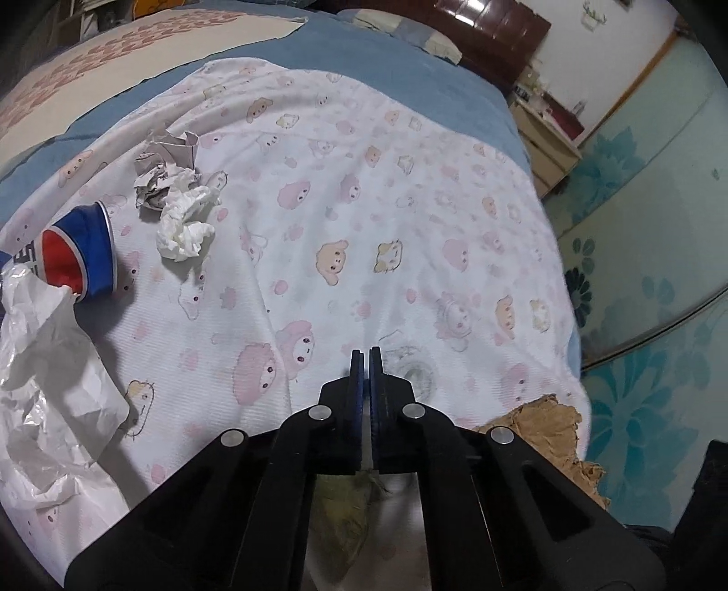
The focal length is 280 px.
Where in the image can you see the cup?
(78,255)

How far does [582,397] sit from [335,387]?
0.717 ft

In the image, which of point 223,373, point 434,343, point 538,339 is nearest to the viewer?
point 223,373

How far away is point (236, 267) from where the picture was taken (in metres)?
0.15

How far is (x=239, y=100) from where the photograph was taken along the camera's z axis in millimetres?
212

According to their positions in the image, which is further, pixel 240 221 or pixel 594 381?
pixel 594 381

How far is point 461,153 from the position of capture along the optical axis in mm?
341

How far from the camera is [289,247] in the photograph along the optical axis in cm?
17.3

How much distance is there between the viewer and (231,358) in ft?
0.40

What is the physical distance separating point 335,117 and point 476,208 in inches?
7.54

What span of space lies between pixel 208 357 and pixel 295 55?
56.0cm

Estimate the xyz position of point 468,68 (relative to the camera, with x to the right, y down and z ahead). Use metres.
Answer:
(0.538, -1.147, 1.030)

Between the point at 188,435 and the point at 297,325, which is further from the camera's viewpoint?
the point at 297,325

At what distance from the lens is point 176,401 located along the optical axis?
0.335 ft

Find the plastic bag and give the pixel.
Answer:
(50, 364)

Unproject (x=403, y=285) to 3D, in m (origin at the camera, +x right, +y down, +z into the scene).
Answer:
(0.025, -0.004, 0.181)

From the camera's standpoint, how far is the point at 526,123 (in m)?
1.04

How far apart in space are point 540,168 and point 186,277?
163.2 centimetres

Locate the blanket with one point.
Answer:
[364,227]

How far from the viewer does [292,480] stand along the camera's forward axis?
0.171 ft
